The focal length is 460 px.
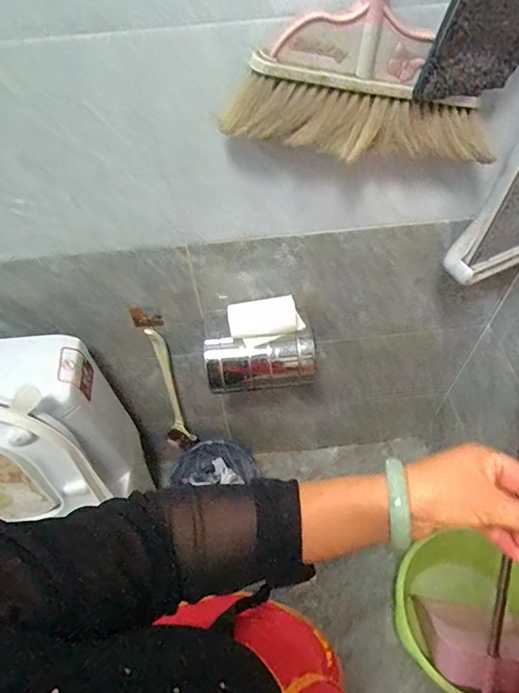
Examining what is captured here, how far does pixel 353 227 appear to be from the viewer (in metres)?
0.730

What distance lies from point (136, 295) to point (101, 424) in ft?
1.115

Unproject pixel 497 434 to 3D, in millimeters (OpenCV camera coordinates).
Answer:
(525, 195, 1004)

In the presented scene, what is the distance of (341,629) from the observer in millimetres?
1156

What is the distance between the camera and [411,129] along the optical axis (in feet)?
1.834

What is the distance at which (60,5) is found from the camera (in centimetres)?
57.5

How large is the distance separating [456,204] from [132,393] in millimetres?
739

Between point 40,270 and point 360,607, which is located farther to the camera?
point 360,607

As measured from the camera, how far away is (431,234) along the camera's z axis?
2.466 ft

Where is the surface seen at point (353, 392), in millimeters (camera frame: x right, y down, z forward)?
(242, 119, 1176)

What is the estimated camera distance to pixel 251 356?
0.838 meters

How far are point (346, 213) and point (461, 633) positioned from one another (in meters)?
0.972

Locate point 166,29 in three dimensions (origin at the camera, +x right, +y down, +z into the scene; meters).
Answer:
(-0.105, -0.357, 0.513)

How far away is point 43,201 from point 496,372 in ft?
3.025

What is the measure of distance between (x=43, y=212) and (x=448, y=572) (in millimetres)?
1263

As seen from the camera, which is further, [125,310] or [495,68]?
[125,310]

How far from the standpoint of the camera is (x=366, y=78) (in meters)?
0.515

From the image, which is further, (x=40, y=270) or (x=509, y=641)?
(x=509, y=641)

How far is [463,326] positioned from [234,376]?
51.0 centimetres

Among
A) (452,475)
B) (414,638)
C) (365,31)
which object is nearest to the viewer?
(452,475)

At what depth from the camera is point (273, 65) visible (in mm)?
490

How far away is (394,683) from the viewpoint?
3.464ft

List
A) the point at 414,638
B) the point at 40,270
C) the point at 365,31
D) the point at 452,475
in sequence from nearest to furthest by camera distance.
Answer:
the point at 452,475 < the point at 365,31 < the point at 40,270 < the point at 414,638
